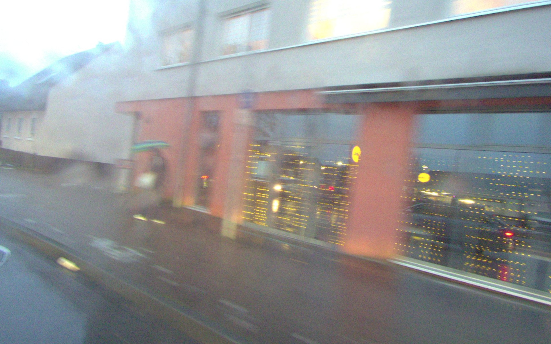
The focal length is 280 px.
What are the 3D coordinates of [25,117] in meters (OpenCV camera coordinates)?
(-16.22, -3.89, 18.27)

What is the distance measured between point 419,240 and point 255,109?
405 cm

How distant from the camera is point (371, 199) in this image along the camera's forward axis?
5.58 meters

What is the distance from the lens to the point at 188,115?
28.4 ft

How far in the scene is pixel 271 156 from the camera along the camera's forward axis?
24.3 ft

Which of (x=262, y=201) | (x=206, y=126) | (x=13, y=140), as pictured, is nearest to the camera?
(x=262, y=201)

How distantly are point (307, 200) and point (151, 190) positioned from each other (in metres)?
3.48

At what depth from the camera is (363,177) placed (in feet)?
18.6

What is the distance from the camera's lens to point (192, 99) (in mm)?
8657

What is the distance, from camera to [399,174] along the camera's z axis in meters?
5.32

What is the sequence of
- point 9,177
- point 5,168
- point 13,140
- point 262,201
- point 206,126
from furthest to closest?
point 13,140, point 5,168, point 9,177, point 206,126, point 262,201

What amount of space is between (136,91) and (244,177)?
609 centimetres

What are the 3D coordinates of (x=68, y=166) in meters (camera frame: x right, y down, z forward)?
(-13.02, -0.81, 17.73)

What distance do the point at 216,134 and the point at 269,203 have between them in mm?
2698

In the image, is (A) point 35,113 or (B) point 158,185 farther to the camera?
(A) point 35,113

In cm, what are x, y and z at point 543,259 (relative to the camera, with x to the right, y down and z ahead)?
(398, 115, 423)

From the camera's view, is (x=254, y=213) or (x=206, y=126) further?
(x=206, y=126)

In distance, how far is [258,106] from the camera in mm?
5848

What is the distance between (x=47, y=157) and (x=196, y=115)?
13.1m

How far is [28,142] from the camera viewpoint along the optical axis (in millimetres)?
17624

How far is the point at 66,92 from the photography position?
56.1ft

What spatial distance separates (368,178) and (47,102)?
1884 centimetres

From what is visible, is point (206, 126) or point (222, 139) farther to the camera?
point (206, 126)
